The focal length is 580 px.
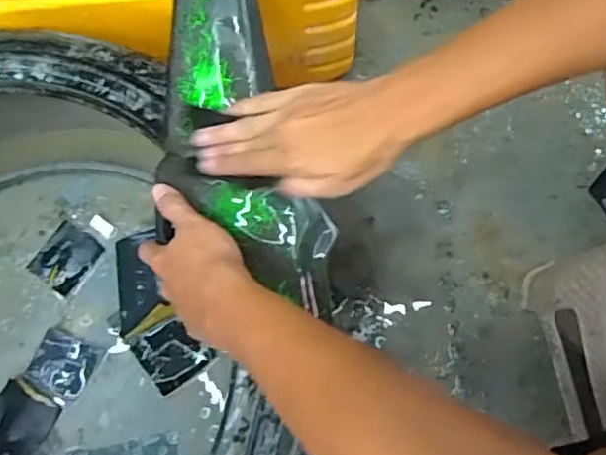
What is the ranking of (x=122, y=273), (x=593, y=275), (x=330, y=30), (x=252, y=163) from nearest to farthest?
(x=252, y=163)
(x=593, y=275)
(x=330, y=30)
(x=122, y=273)

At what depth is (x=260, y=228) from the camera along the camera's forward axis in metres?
0.468

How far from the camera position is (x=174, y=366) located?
669 millimetres

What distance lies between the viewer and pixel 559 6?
328mm

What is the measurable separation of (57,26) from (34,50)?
6.4 centimetres

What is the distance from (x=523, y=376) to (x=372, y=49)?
1.491 ft

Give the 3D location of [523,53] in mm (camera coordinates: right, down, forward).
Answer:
(137, -109, 348)

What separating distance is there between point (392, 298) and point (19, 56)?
0.463 meters

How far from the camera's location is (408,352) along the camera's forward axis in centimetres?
66.7

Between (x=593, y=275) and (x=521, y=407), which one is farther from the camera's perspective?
(x=521, y=407)

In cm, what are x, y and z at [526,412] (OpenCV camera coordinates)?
(23.8, 19.3, 64.2)

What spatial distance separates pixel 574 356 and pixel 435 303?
153 millimetres

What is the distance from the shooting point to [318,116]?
41.7 centimetres

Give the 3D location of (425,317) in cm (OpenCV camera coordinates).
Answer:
(14.1, 9.9, 67.9)

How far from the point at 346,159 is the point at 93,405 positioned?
43.0 centimetres

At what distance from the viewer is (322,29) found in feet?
2.088

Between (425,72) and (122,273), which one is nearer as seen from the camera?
(425,72)

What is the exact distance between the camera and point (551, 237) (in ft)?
2.325

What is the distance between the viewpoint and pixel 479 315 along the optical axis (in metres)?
0.682

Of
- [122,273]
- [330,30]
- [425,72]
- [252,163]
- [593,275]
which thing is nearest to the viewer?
[425,72]

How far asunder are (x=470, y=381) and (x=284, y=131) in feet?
1.260

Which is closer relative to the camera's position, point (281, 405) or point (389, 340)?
point (281, 405)

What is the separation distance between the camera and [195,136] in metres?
0.478
